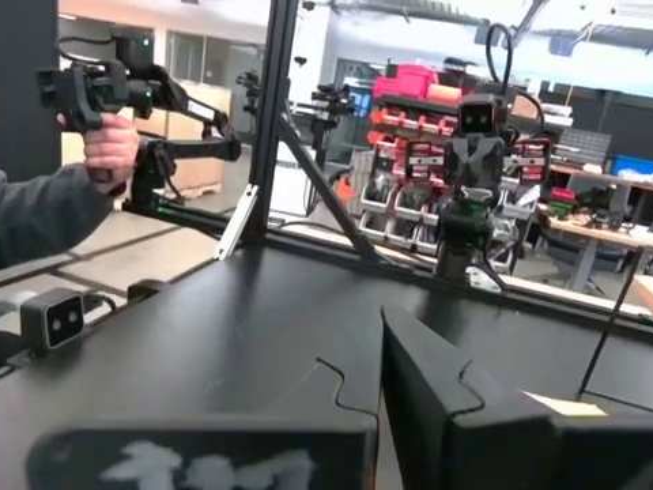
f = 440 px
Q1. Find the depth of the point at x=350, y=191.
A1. 300.8 centimetres

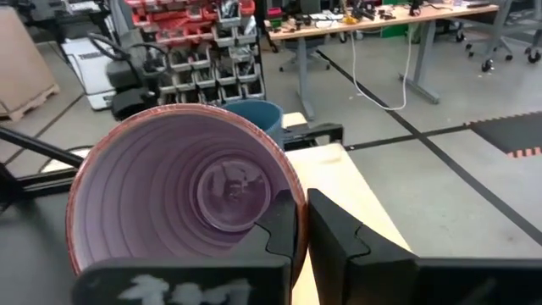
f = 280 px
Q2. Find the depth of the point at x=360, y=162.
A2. 198.7 centimetres

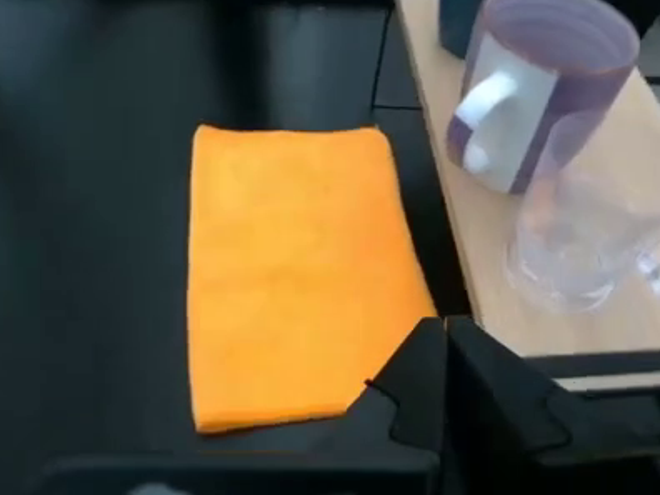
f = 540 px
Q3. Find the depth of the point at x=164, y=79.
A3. 60.6 centimetres

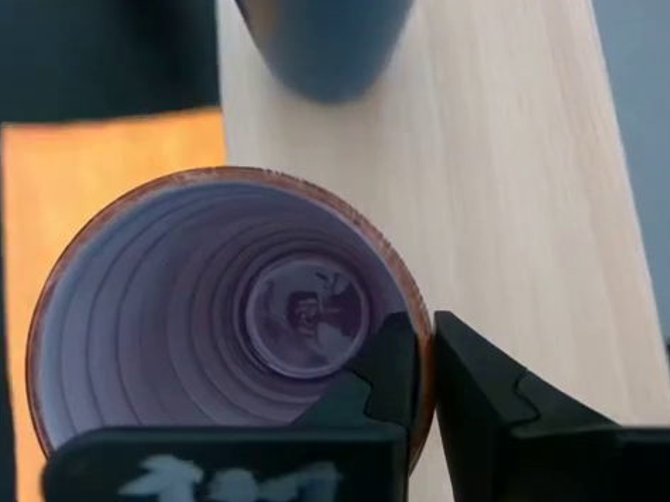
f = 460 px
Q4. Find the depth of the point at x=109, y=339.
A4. 12.0 centimetres

